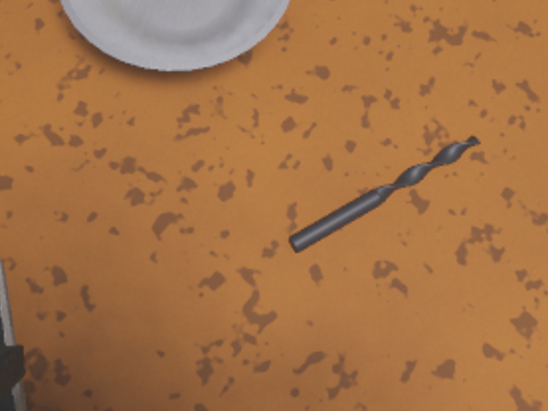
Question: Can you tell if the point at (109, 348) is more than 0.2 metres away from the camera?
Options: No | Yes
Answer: Yes

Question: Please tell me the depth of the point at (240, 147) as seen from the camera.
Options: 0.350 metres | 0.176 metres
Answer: 0.350 metres

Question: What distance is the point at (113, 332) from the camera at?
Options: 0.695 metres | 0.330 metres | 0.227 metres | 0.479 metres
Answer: 0.330 metres

